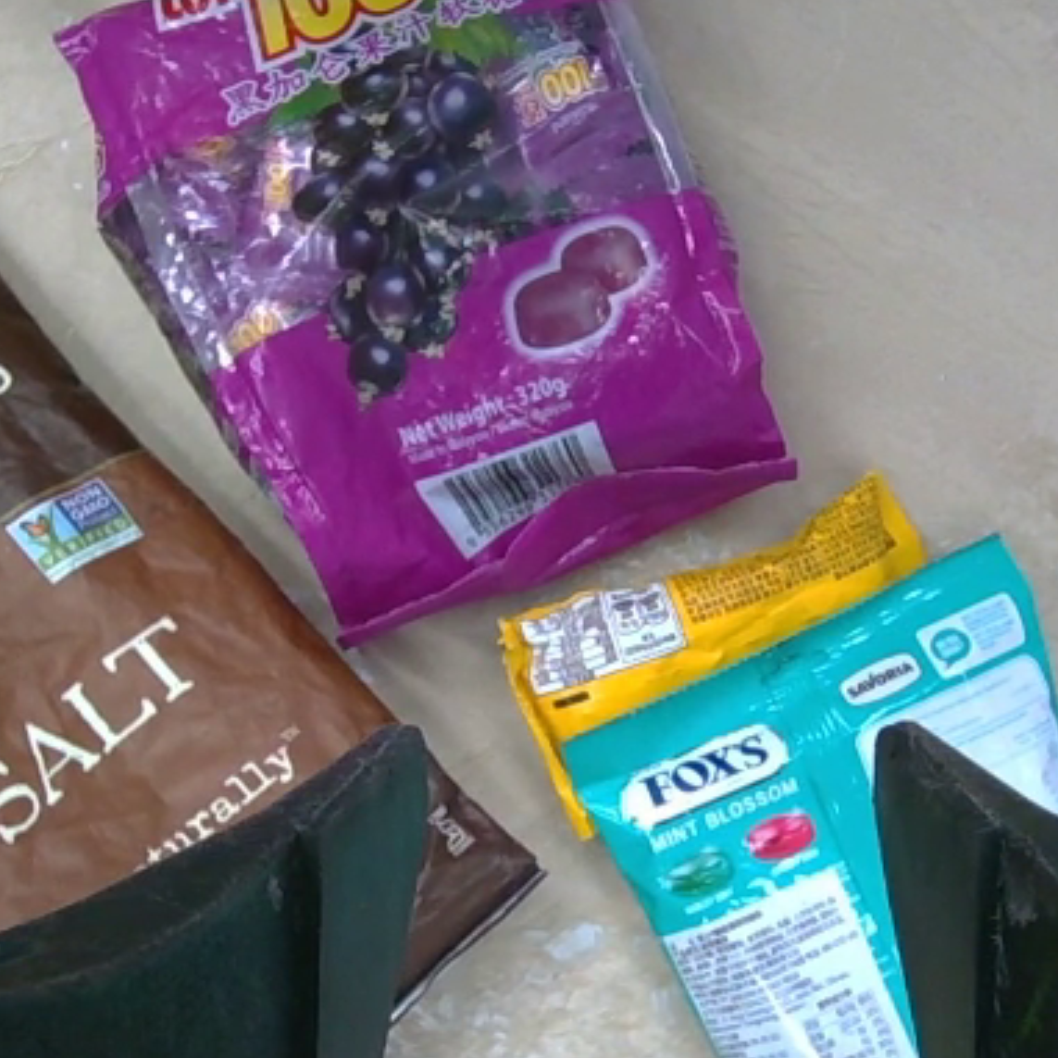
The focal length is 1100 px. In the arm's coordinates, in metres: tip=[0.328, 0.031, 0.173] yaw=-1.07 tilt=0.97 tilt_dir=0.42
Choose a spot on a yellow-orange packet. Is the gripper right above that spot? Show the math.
Yellow-orange packet: at (598, 653)
Where the gripper would land: (591, 728)
Gap right in the picture ≈ 0.003 m
Gap up in the picture ≈ 0.019 m
Picture right, in the arm's axes = (cos(yaw), sin(yaw)) = (cos(-1.07), sin(-1.07)) = (0.480, -0.877)
Picture up, in the arm's axes = (-sin(yaw), cos(yaw)) = (0.877, 0.480)
Move = gap right × picture right + gap up × picture up = 0.003 × (0.480, -0.877) + 0.019 × (0.877, 0.480) = (0.018, 0.006) m
Goal = tip + move = (0.328, 0.031) + (0.018, 0.006) = (0.346, 0.037) m
Distance to move = √(0.018² + 0.006²) = 0.019 m
Lined up (within 0.02 m)? 0.019 < 0.02, so yes
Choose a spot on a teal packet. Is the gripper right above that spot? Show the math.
Teal packet: at (728, 795)
Where the gripper would land: (591, 728)
Gap right in the picture ≈ 0.036 m
Gap up in the picture ≈ -0.017 m
Picture right, in the arm's axes = (cos(yaw), sin(yaw)) = (cos(-1.07), sin(-1.07)) = (0.480, -0.877)
Picture up, in the arm's axes = (-sin(yaw), cos(yaw)) = (0.877, 0.480)
Move = gap right × picture right + gap up × picture up = 0.036 × (0.480, -0.877) + (-0.017) × (0.877, 0.480) = (0.002, -0.040) m
Goal = tip + move = (0.328, 0.031) + (0.002, -0.040) = (0.330, -0.009) m
Distance to move = √(0.002² + (-0.040)²) = 0.040 m
Lined up (within 0.02 m)? 0.040 ≥ 0.02, so no
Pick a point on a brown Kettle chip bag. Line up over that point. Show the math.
Brown Kettle chip bag: at (31, 676)
Where the gripper would land: (591, 728)
Gap right in the picture ≈ -0.130 m
Gap up in the picture ≈ 0.013 m
Picture right, in the arm's axes = (cos(yaw), sin(yaw)) = (cos(-1.07), sin(-1.07)) = (0.480, -0.877)
Picture up, in the arm's axes = (-sin(yaw), cos(yaw)) = (0.877, 0.480)
Move = gap right × picture right + gap up × picture up = -0.130 × (0.480, -0.877) + 0.013 × (0.877, 0.480) = (-0.051, 0.120) m
Goal = tip + move = (0.328, 0.031) + (-0.051, 0.120) = (0.277, 0.151) m
Distance to move = √((-0.051)² + 0.120²) = 0.130 m
Lined up before moving (within 0.02 m)? 0.130 ≥ 0.02, so no
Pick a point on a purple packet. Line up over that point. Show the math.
Purple packet: at (406, 212)
Where the gripper would land: (591, 728)
Gap right in the picture ≈ -0.044 m
Gap up in the picture ≈ 0.118 m
Picture right, in the arm's axes = (cos(yaw), sin(yaw)) = (cos(-1.07), sin(-1.07)) = (0.480, -0.877)
Picture up, in the arm's axes = (-sin(yaw), cos(yaw)) = (0.877, 0.480)
Move = gap right × picture right + gap up × picture up = -0.044 × (0.480, -0.877) + 0.118 × (0.877, 0.480) = (0.082, 0.095) m
Goal = tip + move = (0.328, 0.031) + (0.082, 0.095) = (0.410, 0.126) m
Distance to move = √(0.082² + 0.095²) = 0.125 m
Lined up before moving (within 0.02 m)? 0.125 ≥ 0.02, so no
